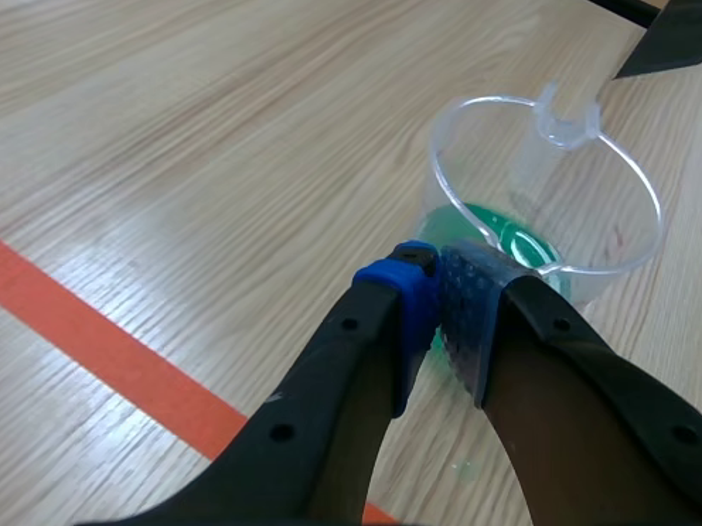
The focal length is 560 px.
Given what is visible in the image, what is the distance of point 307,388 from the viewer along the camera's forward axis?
0.077 m

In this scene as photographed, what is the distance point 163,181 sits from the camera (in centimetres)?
27.8

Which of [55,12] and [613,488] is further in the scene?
[55,12]

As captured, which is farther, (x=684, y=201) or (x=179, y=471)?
(x=684, y=201)

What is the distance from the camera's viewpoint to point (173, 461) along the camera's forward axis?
20.2cm

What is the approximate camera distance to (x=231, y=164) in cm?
29.4

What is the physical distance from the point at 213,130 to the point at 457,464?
21.1cm

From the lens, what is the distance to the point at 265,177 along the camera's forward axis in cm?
29.3

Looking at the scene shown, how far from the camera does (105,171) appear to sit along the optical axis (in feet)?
0.904

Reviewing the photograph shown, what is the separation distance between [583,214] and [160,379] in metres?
0.190

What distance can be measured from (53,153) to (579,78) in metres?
0.368

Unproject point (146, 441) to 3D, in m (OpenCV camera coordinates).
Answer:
(-0.072, 0.063, 0.204)

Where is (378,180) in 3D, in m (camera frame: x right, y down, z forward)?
(0.016, -0.046, 0.308)

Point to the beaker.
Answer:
(547, 195)

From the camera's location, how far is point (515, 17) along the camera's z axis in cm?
46.6

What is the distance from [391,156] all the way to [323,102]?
58 millimetres

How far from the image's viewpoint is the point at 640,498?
0.063m
